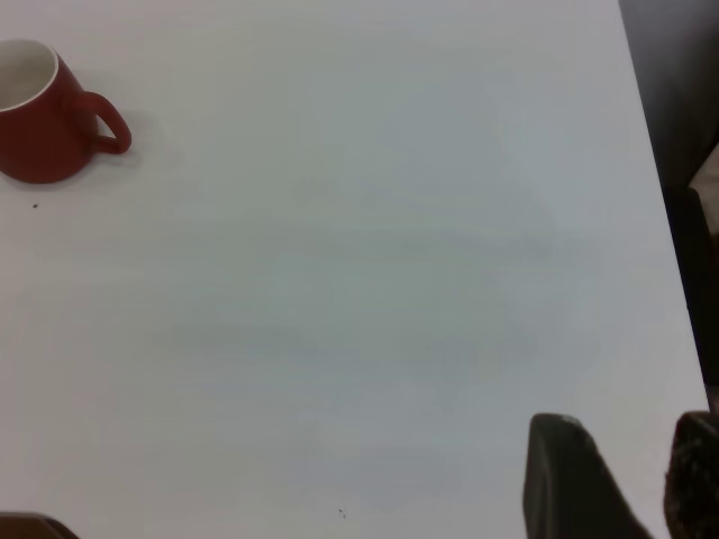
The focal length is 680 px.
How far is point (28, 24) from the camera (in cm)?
67.9
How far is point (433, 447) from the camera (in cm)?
46.6
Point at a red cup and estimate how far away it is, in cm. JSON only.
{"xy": [34, 118], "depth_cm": 50.8}
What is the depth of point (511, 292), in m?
0.522
